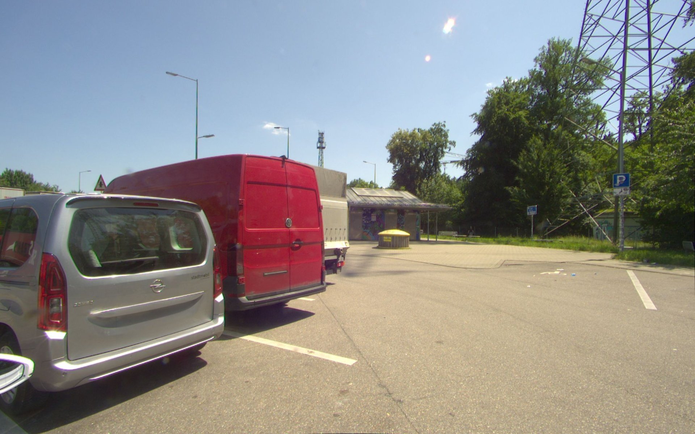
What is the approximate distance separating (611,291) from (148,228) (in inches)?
370

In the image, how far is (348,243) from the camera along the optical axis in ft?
31.4

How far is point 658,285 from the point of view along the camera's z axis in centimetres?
911

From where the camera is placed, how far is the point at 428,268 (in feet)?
41.9

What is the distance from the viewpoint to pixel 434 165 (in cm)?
6408

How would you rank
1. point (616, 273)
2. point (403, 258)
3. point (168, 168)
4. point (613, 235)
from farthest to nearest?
point (613, 235) → point (403, 258) → point (616, 273) → point (168, 168)

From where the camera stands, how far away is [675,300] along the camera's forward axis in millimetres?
7220

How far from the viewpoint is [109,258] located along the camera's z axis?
3224mm

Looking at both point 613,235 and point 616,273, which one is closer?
point 616,273

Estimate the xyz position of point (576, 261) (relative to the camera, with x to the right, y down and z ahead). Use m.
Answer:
(9.77, 1.55, 15.23)

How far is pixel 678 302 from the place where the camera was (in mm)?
7043

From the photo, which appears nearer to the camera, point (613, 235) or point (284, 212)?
point (284, 212)

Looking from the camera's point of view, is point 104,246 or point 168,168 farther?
point 168,168

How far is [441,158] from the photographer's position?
6601 cm

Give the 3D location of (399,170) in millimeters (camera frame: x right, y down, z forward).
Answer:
(9913, -9851, 67827)

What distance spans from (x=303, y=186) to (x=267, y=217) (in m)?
0.91

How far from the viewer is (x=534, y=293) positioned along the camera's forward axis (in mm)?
7937

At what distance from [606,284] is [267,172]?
29.9 feet

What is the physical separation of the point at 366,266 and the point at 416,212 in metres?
17.9

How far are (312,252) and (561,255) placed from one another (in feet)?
52.9

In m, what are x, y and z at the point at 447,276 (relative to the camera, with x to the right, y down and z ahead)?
(3.04, 1.56, 10.81)

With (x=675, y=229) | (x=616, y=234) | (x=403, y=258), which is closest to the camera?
(x=403, y=258)

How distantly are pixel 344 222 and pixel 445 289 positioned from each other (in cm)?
303
